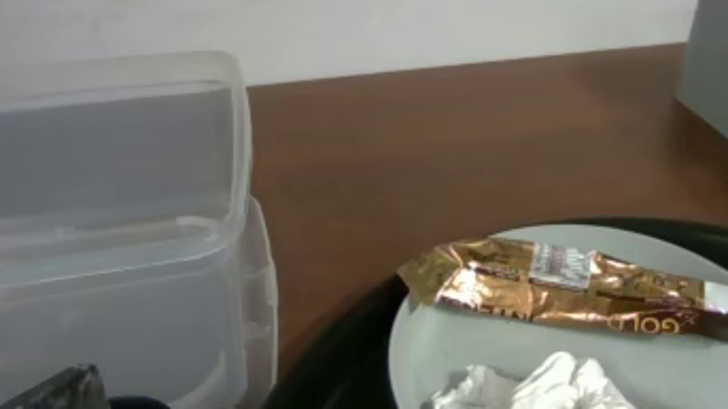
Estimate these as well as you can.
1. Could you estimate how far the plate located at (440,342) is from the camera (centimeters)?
Around 33.2cm.
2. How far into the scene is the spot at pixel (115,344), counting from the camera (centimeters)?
Around 26.3cm.
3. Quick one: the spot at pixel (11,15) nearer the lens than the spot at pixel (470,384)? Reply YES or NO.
NO.
